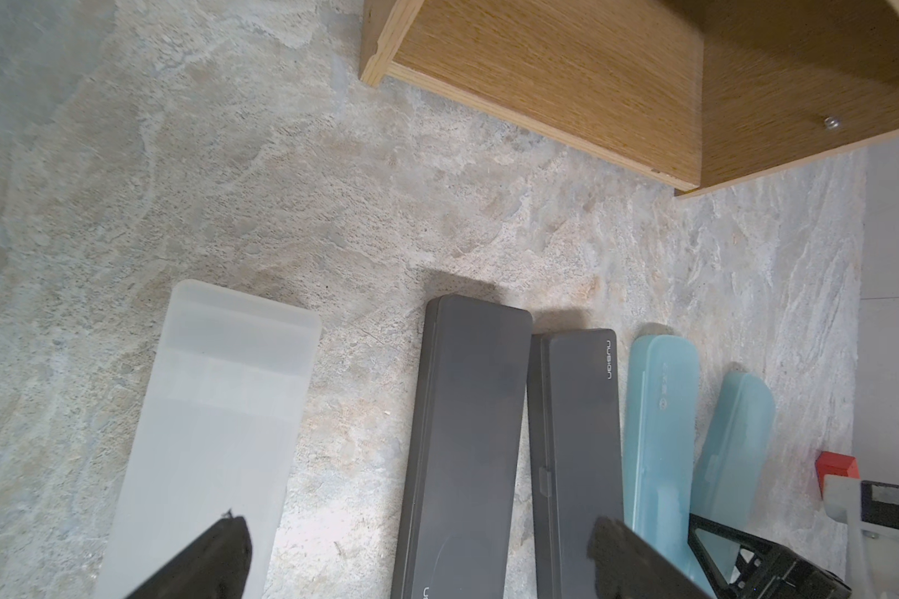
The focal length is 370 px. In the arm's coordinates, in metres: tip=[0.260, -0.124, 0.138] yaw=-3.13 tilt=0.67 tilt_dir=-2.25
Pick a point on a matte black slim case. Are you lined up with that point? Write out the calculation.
Matte black slim case: at (448, 576)
Spot straight below the gripper: (323, 418)
Error right in the image ≈ 0.068 m
Error up in the image ≈ -0.088 m
Image right, in the arm's axes = (cos(yaw), sin(yaw)) = (cos(-3.13), sin(-3.13)) = (-1.000, -0.012)
Image up, in the arm's axes = (-sin(yaw), cos(yaw)) = (0.012, -1.000)
Move = error right × image right + error up × image up = 0.068 × (-1.000, -0.012) + (-0.088) × (0.012, -1.000) = (-0.069, 0.087) m
Goal = tip + move = (0.260, -0.124) + (-0.069, 0.087) = (0.191, -0.037) m
Length of the move = √((-0.069)² + 0.087²) = 0.111 m
Lined up (within 0.02 m)? 0.111 ≥ 0.02, so no
